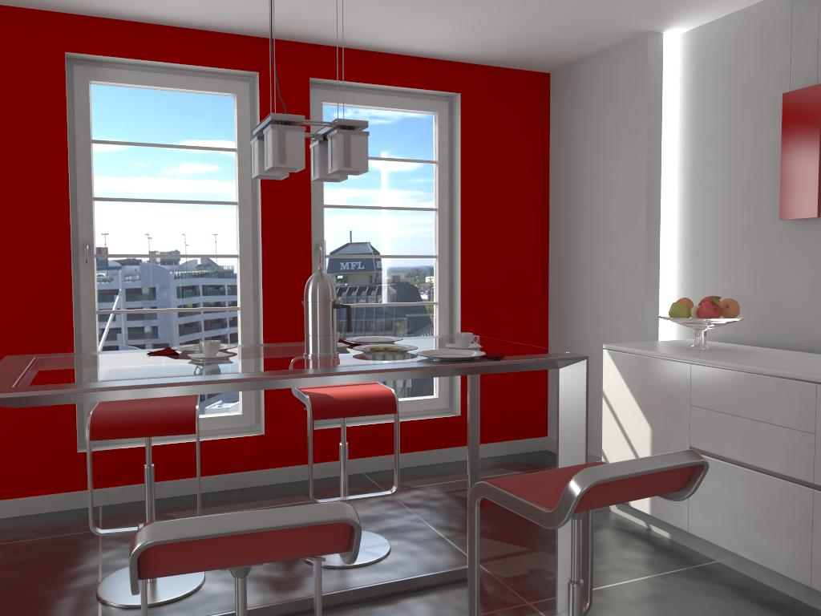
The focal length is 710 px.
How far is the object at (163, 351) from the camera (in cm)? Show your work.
Endpoints: (147, 352), (179, 353)
Real size: about 10.3 cm
Apparent size = sqrt((179 - 147)^2 + (353 - 352)^2) = 32 px
Depth = focal length * real size / apparent size = 710 * 10.3 / 32 = 228.5 cm
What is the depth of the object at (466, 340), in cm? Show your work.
Endpoints: (455, 338), (479, 339)
Real size: about 8.4 cm
Apparent size = sqrt((479 - 455)^2 + (339 - 338)^2) = 24 px
Depth = focal length * real size / apparent size = 710 * 8.4 / 24 = 248.5 cm
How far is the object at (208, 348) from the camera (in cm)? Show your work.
Endpoints: (198, 345), (220, 345)
Real size: about 7.0 cm
Apparent size = 220 - 198 = 22 px
Depth = focal length * real size / apparent size = 710 * 7.0 / 22 = 225.9 cm
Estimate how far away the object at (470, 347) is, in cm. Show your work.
Endpoints: (445, 345), (480, 346)
Real size: about 12.0 cm
Apparent size = sqrt((480 - 445)^2 + (346 - 345)^2) = 35 px
Depth = focal length * real size / apparent size = 710 * 12.0 / 35 = 243.4 cm
